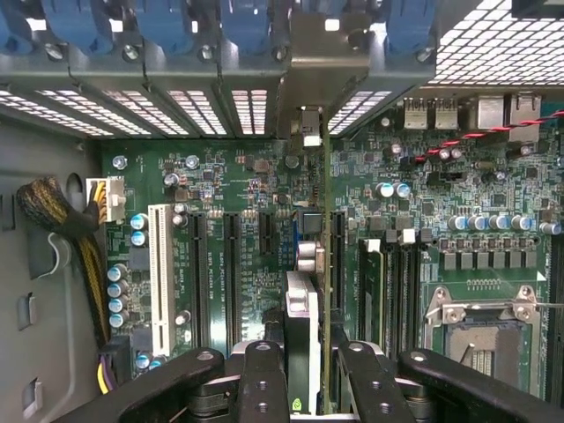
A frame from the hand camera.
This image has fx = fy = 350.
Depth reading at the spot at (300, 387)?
4.9 inches
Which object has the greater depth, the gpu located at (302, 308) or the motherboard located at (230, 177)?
the motherboard
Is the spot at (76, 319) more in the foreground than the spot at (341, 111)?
nope
